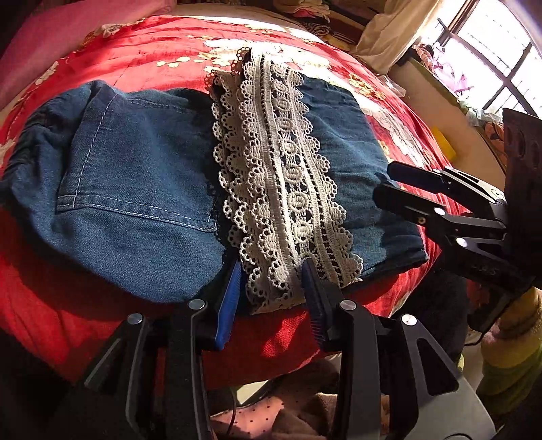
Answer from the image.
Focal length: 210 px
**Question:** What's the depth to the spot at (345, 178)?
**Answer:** 6.0in

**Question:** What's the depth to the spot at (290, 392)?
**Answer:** 10.1in

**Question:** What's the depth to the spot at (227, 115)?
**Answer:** 5.4in

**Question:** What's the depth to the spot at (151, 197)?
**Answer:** 3.5in

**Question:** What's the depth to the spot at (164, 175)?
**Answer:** 4.1in

